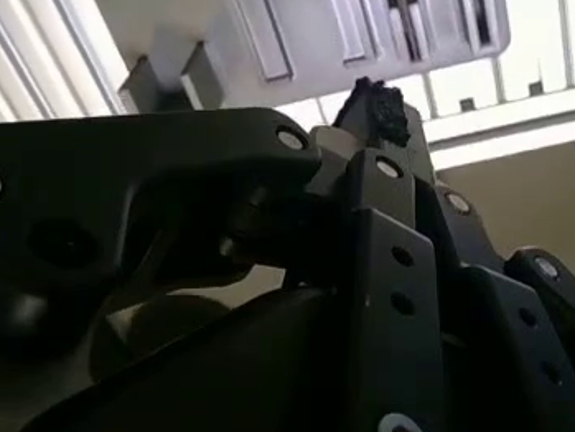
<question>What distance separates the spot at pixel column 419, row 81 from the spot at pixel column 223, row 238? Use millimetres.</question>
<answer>About 275mm.</answer>
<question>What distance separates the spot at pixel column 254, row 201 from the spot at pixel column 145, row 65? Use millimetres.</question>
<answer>About 270mm.</answer>
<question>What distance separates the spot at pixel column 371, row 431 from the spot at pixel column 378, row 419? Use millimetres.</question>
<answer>About 2mm.</answer>
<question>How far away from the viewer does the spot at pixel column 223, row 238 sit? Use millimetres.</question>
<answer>About 107mm.</answer>
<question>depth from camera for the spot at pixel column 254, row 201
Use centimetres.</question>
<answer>About 10.4cm.</answer>
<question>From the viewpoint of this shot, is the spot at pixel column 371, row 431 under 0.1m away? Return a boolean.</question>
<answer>True</answer>
